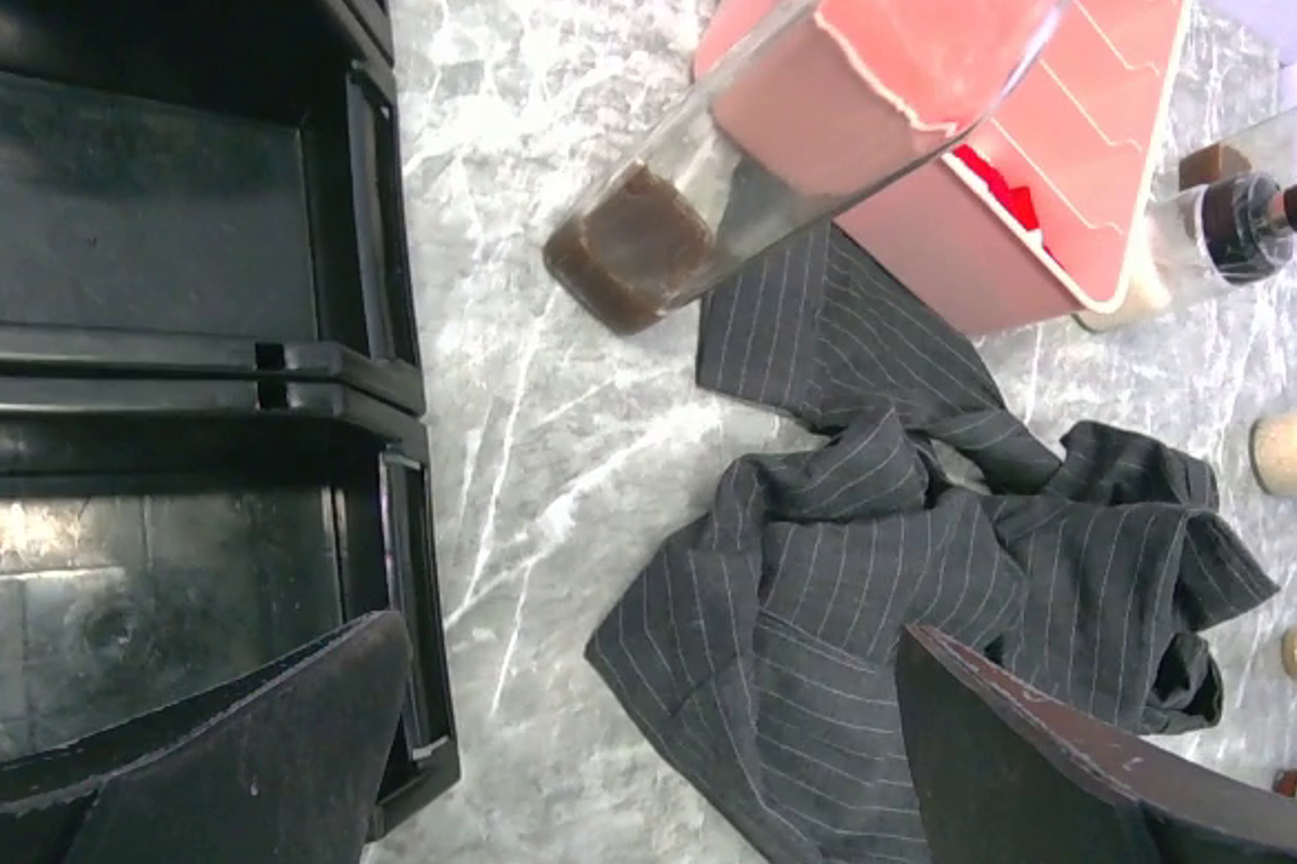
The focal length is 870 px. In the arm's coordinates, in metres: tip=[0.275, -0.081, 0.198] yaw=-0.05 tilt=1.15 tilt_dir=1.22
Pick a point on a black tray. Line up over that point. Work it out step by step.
Black tray: pixel (183, 529)
Spot straight below the gripper: (383, 663)
Offset right in the image ≈ -0.065 m
Offset up in the image ≈ 0.040 m
Image right, in the arm's axes = (cos(yaw), sin(yaw)) = (cos(-0.05), sin(-0.05)) = (0.999, -0.050)
Image up, in the arm's axes = (-sin(yaw), cos(yaw)) = (0.050, 0.999)
Move = offset right · image right + offset up · image up = -0.065 · (0.999, -0.050) + 0.040 · (0.050, 0.999) = (-0.063, 0.043) m
New position = tip + move = (0.275, -0.081) + (-0.063, 0.043) = (0.212, -0.038) m
Distance to move = √((-0.063)² + 0.043²) = 0.076 m
Lined up to begin with (within 0.02 m)? 0.076 ≥ 0.02, so no
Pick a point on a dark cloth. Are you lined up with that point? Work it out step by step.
Dark cloth: pixel (745, 651)
Spot straight below the gripper: (383, 663)
Offset right in the image ≈ 0.113 m
Offset up in the image ≈ 0.006 m
Image right, in the arm's axes = (cos(yaw), sin(yaw)) = (cos(-0.05), sin(-0.05)) = (0.999, -0.050)
Image up, in the arm's axes = (-sin(yaw), cos(yaw)) = (0.050, 0.999)
Move = offset right · image right + offset up · image up = 0.113 · (0.999, -0.050) + 0.006 · (0.050, 0.999) = (0.113, 0.000) m
New position = tip + move = (0.275, -0.081) + (0.113, 0.000) = (0.388, -0.081) m
Distance to move = √(0.113² + 0.000²) = 0.113 m
Lined up (within 0.02 m)? 0.113 ≥ 0.02, so no
